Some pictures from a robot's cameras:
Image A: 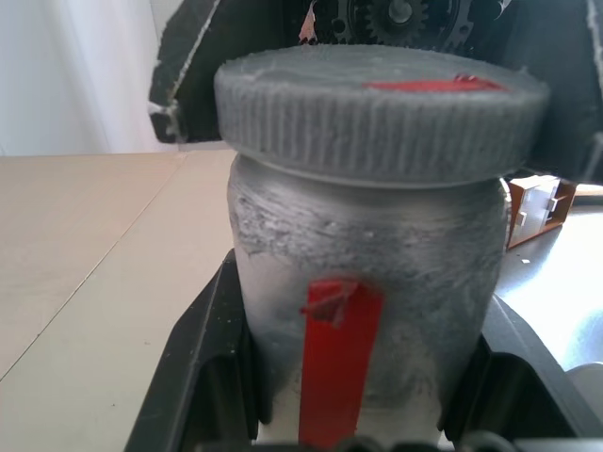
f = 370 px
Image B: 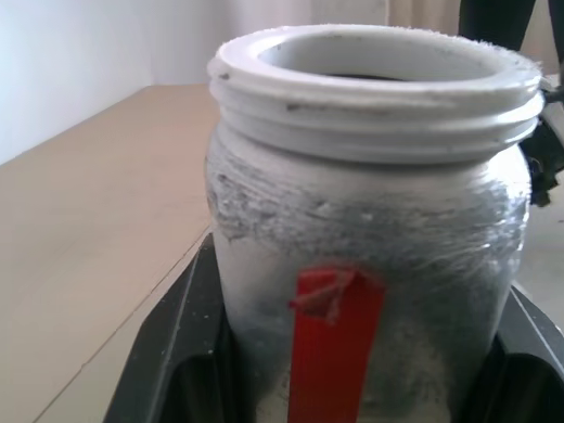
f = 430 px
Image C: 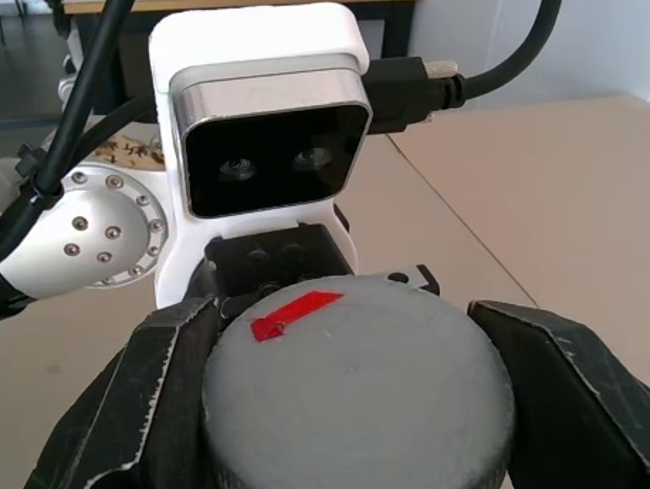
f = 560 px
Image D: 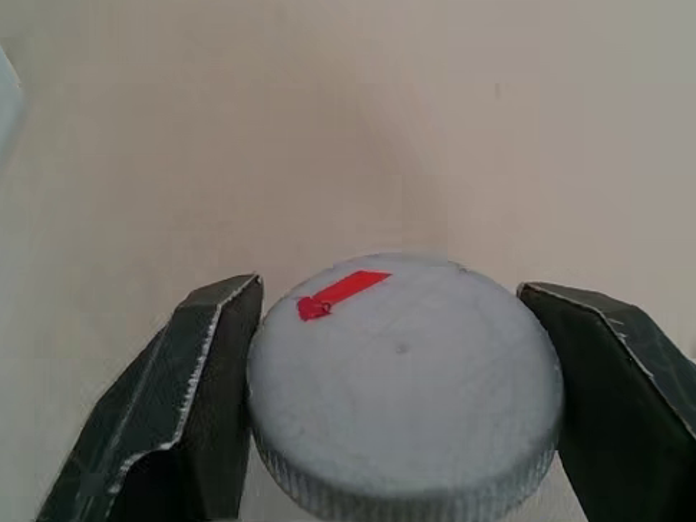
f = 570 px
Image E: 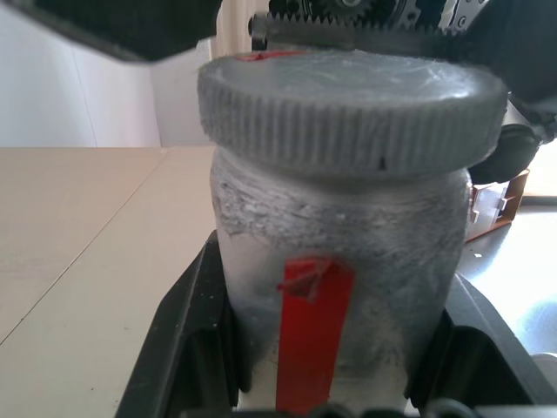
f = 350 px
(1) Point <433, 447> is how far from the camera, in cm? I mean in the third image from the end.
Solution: 7.2 cm.
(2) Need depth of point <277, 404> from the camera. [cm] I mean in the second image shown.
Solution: 6.4 cm.
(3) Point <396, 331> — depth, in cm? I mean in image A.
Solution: 5.5 cm.
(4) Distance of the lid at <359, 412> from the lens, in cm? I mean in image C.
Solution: 7.7 cm.
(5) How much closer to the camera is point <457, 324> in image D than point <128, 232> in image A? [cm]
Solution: 34.5 cm.
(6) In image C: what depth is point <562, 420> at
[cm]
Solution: 7.2 cm.
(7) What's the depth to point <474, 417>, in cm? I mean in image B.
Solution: 6.5 cm.
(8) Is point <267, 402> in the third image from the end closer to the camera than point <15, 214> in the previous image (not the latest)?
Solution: Yep.
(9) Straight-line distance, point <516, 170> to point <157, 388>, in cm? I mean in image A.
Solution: 6.6 cm.
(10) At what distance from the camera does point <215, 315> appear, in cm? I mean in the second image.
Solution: 6.3 cm.
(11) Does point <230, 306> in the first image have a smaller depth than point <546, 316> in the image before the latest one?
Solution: Yep.
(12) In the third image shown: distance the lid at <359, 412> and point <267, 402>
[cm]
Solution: 1.3 cm.
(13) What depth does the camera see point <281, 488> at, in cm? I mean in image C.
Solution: 6.8 cm.
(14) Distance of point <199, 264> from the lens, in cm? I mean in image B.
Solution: 7.4 cm.
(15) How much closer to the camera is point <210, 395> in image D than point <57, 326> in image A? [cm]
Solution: 23.3 cm.
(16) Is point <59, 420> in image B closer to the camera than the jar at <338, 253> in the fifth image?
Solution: Nope.
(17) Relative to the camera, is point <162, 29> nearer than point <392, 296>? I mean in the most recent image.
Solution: Nope.
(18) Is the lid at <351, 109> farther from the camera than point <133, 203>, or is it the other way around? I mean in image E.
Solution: Point <133, 203>.
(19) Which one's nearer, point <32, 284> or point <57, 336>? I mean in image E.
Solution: Point <57, 336>.
